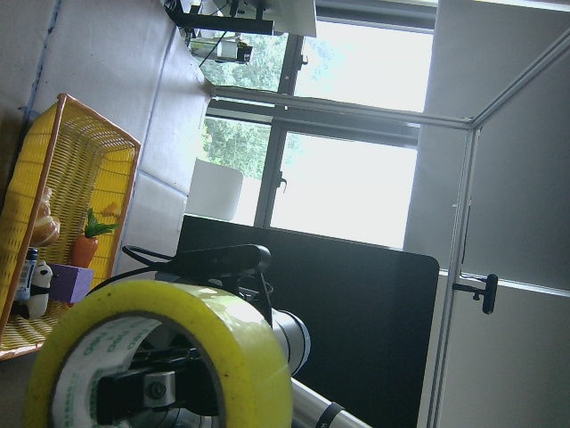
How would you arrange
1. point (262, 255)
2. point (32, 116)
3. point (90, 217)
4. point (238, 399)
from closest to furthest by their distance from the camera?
point (238, 399), point (262, 255), point (32, 116), point (90, 217)

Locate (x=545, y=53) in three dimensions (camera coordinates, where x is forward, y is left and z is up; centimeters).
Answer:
(100.1, -63.2, 39.5)

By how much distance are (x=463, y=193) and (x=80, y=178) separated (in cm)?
121.8

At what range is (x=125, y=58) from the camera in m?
0.898

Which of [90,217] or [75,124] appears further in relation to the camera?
[90,217]

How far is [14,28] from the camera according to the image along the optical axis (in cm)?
59.1

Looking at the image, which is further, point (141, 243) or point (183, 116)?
point (183, 116)

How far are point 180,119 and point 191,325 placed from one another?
3.695ft

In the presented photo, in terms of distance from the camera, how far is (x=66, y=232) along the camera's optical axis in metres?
0.782

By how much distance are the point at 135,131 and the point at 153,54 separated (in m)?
0.199

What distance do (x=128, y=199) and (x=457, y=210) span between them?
1117mm

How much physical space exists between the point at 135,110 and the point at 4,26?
415 millimetres

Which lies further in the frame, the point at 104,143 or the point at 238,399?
the point at 104,143

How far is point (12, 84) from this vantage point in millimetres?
604

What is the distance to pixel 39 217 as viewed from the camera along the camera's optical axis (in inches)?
24.93

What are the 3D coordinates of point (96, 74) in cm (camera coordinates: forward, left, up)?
(80.5, 36.7, 27.6)

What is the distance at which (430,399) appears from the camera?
4.573 feet

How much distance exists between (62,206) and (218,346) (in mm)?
646

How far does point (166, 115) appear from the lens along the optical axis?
1.172 metres

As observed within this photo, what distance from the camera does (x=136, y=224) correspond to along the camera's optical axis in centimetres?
109.2

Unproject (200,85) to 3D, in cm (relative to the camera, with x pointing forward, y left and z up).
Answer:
(140.2, 28.6, 44.4)

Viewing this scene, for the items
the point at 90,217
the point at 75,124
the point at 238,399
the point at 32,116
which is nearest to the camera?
the point at 238,399

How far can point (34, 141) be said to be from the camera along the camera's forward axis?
0.623 m
